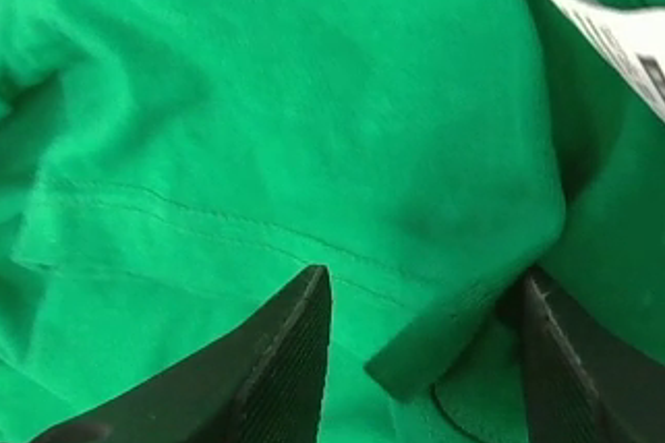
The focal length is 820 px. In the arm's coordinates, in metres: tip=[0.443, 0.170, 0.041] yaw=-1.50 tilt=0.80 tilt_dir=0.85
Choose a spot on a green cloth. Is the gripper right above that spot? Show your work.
Green cloth: at (224, 34)
Where the gripper would land: (465, 255)
Error right in the image ≈ -0.052 m
Error up in the image ≈ 0.040 m
Image right, in the arm's axes = (cos(yaw), sin(yaw)) = (cos(-1.50), sin(-1.50)) = (0.071, -0.997)
Image up, in the arm's axes = (-sin(yaw), cos(yaw)) = (0.997, 0.071)
Move = error right × image right + error up × image up = -0.052 × (0.071, -0.997) + 0.040 × (0.997, 0.071) = (0.036, 0.055) m
New position = tip + move = (0.443, 0.170) + (0.036, 0.055) = (0.479, 0.225) m
Distance to move = √(0.036² + 0.055²) = 0.066 m
Lined up (within 0.02 m)? 0.066 ≥ 0.02, so no
